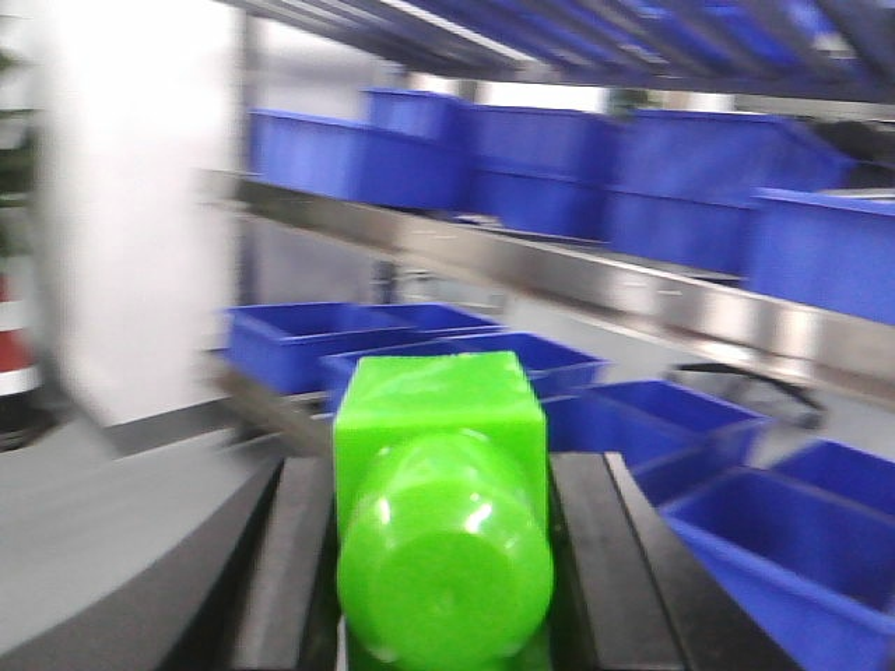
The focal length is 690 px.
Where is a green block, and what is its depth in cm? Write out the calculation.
Pixel: (441, 463)
Edge pixels: (337, 515), (548, 510)
Size in pixels = √((548 − 337)² + (515 − 510)²) = 211 px
Actual size ≈ 3.0 cm
Depth = focal length × actual size / size in pixels = 690 × 3.0 / 211 = 9.8 cm
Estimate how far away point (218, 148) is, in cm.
212.0
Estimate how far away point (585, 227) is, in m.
1.81
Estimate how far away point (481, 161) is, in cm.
188.8
